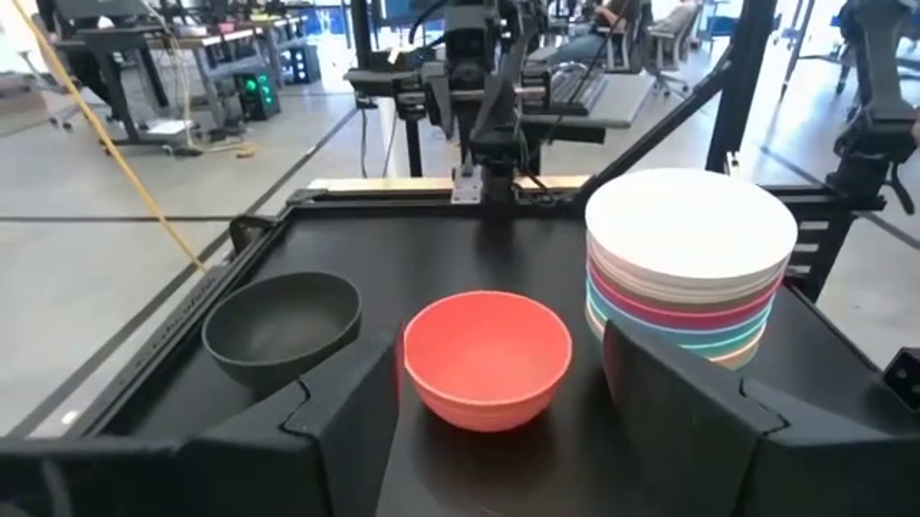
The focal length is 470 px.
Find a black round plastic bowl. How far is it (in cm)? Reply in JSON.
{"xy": [285, 322], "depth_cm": 50.9}
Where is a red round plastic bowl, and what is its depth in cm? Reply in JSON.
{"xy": [486, 342], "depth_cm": 47.9}
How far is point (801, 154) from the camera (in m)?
3.534
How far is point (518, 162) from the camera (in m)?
0.794
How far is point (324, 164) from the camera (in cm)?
366.3
